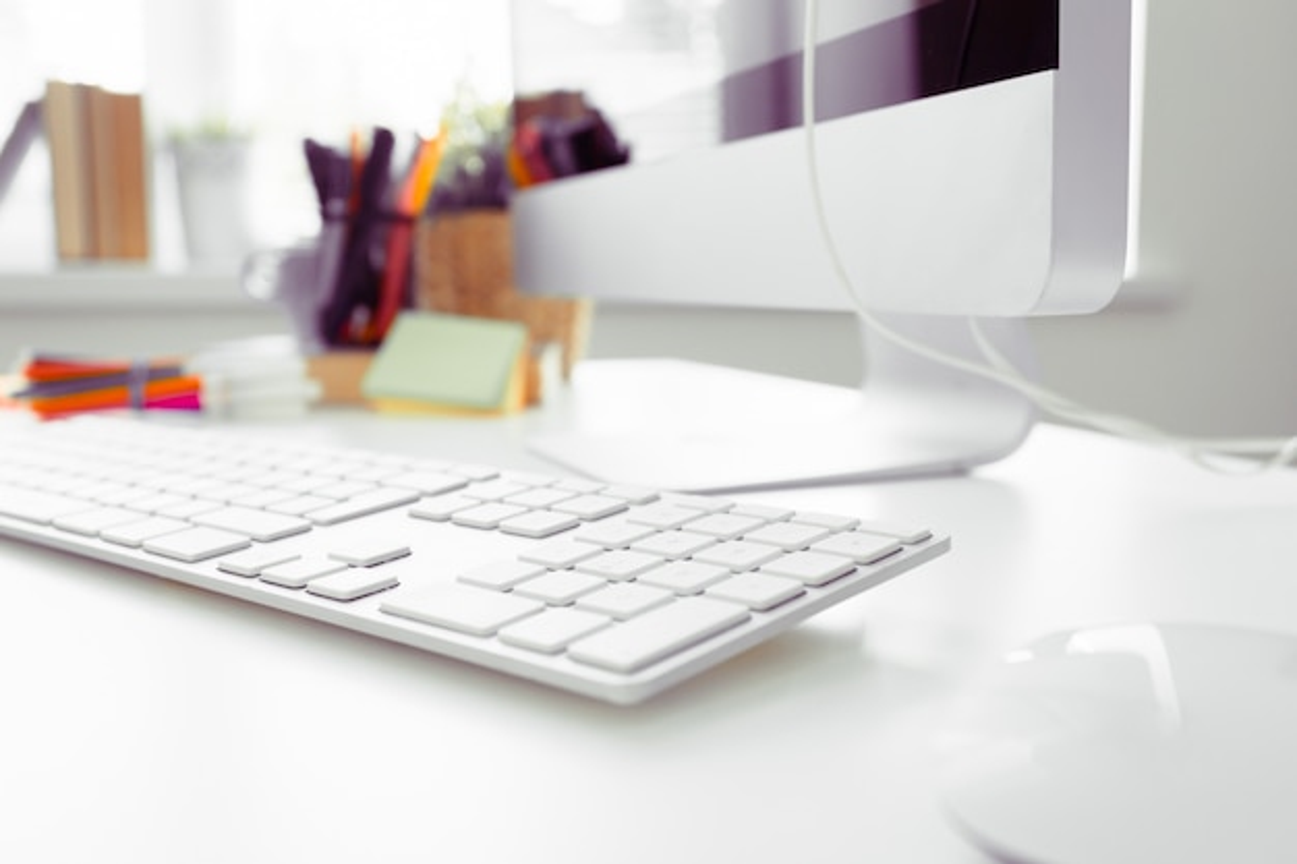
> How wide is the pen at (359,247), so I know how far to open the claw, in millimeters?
I'd estimate 11mm.
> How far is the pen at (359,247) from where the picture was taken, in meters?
Approximately 0.900m.
